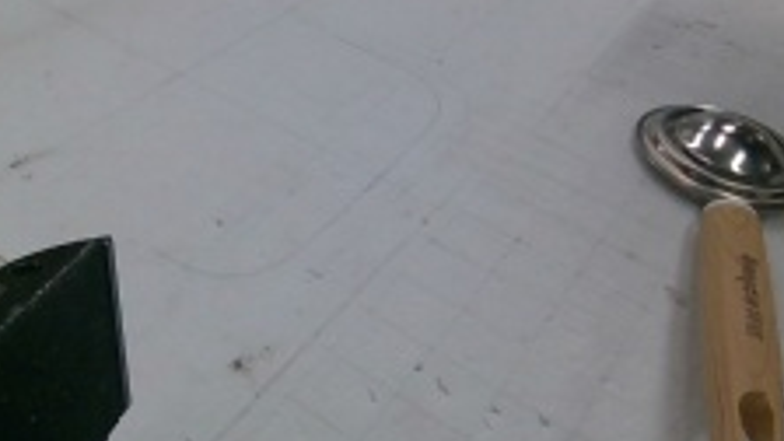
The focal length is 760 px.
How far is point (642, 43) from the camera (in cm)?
37.5
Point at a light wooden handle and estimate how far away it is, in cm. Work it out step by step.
Position in the image: (740, 323)
Endpoints: (703, 357), (777, 353)
Span in the image = √((777 − 703)² + (357 − 353)²) = 74 px
Real span ≈ 2.0 cm
Depth = focal length × real span ÷ span in the image = 760 × 2.0 ÷ 74 = 20.5 cm
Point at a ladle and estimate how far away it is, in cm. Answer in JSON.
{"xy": [722, 159], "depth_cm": 30.7}
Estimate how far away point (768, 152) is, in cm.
31.2
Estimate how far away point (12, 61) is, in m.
0.313
